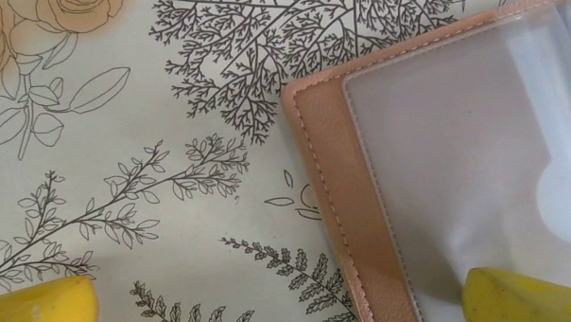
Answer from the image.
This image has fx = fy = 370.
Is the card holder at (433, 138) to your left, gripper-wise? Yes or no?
no
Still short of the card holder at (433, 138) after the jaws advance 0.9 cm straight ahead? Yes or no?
yes
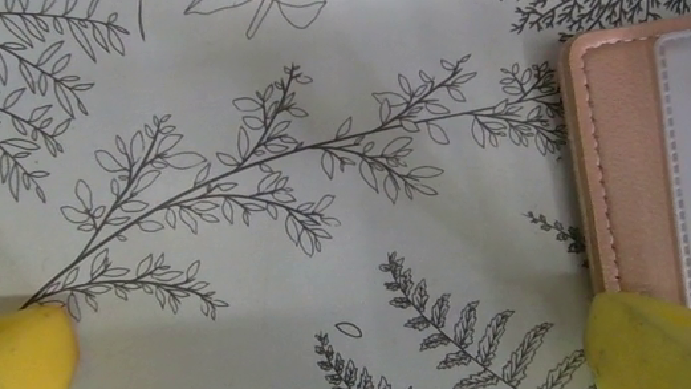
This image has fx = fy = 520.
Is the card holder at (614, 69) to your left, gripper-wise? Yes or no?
no
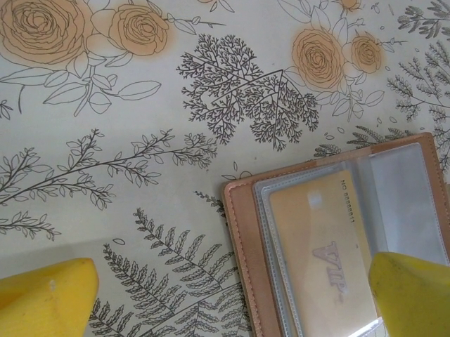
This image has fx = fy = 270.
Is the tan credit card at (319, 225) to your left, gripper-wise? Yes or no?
no
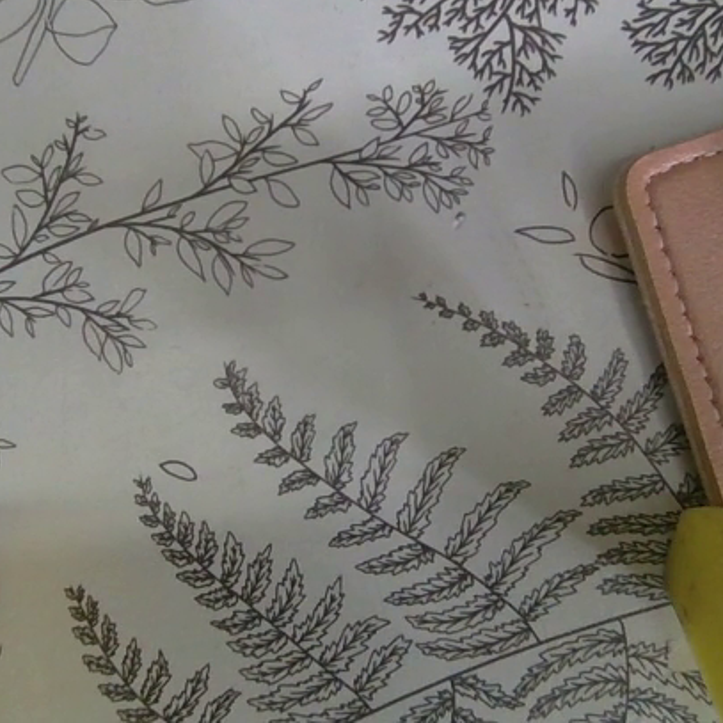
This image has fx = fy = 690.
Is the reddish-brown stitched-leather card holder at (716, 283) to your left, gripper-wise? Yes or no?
no
